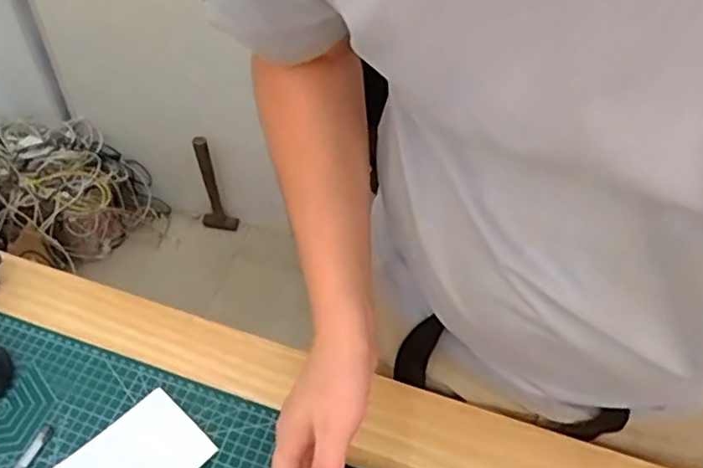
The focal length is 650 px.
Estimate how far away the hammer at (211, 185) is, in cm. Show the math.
Opposite edges: (193, 137), (231, 230)
Actual size across the line of sight ≈ 25.4 cm
Apparent size = √((231 - 193)² + (230 - 137)²) = 100 px
Depth = focal length · actual size / apparent size = 650 · 25.4 / 100 = 165.1 cm
